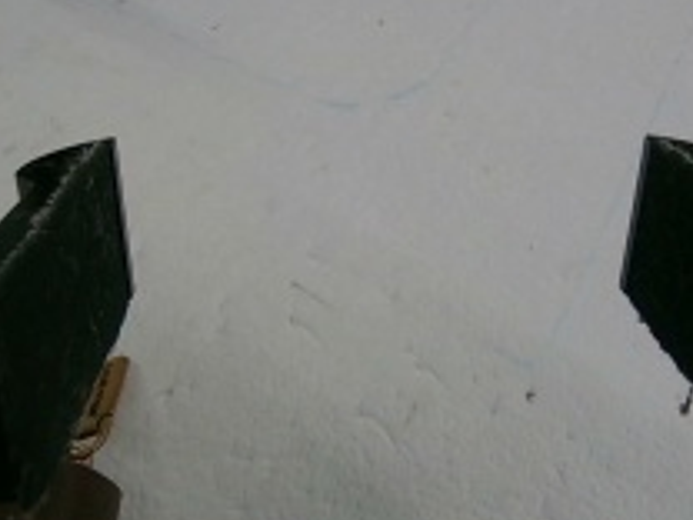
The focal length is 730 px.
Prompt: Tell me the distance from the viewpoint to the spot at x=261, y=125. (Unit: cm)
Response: 22.7 centimeters.

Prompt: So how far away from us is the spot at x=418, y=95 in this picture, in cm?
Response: 24.1 centimeters.

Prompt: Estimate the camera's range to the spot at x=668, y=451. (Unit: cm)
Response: 17.6 centimeters.

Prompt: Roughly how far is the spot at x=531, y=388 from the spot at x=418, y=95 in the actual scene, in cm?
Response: 10.7 centimeters.

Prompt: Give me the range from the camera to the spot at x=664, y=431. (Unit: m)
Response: 0.179 meters.

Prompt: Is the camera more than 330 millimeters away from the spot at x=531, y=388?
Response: No.

